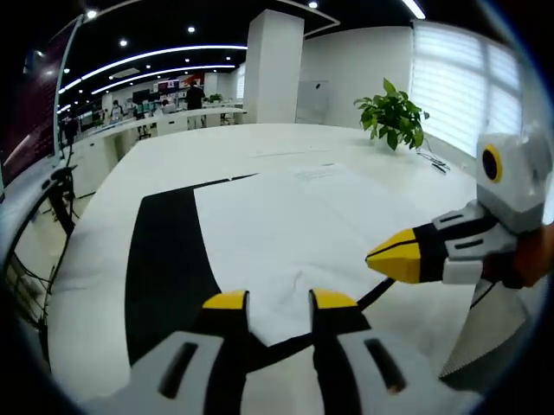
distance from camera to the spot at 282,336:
12.2 centimetres.
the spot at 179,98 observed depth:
358.5 centimetres.
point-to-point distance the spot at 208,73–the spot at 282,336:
753.5 centimetres.
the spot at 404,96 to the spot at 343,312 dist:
108.2 centimetres.
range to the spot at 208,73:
503.9 centimetres.
